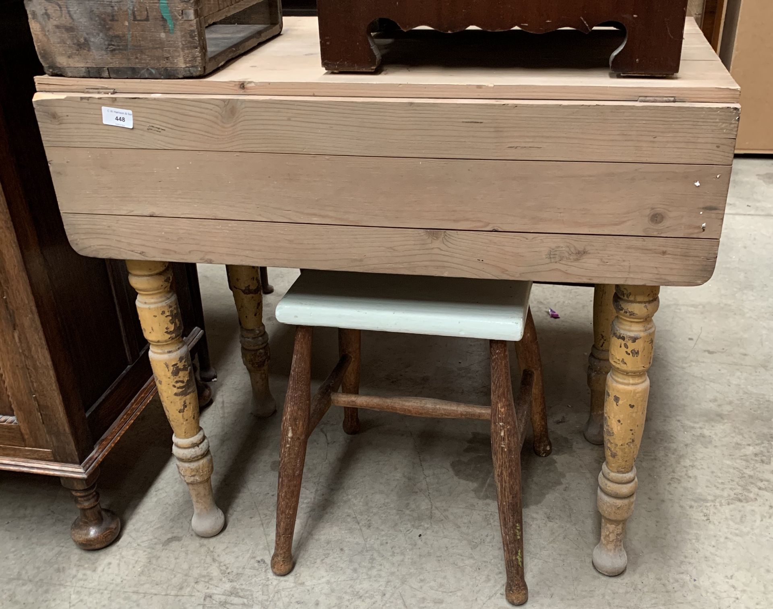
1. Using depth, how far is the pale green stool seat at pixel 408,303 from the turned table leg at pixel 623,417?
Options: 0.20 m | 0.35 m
0.35 m
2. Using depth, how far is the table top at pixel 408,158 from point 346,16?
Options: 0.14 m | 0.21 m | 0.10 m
0.21 m
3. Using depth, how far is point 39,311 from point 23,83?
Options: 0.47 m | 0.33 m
0.33 m
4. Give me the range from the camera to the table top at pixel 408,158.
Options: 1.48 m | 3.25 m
1.48 m
